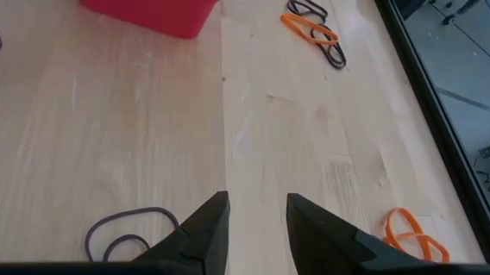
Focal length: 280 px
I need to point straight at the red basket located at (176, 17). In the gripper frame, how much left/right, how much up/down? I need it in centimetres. Move 6.3 centimetres to the left and 8.4 centimetres up.
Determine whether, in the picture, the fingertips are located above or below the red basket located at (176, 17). The fingertips appear below the red basket located at (176, 17) in the picture.
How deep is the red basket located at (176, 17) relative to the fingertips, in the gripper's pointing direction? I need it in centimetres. 18.0 centimetres along the approach axis.
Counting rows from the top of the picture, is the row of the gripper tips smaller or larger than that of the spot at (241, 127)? The row number is larger for the gripper tips.
